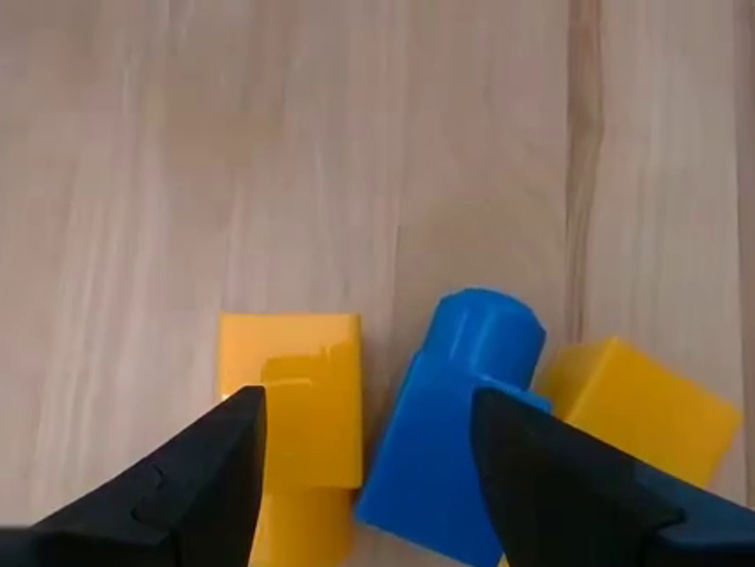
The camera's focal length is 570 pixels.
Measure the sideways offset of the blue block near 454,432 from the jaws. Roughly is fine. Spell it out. Right: two centimetres.
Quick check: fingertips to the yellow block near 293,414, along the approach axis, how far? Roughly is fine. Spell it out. One centimetre.
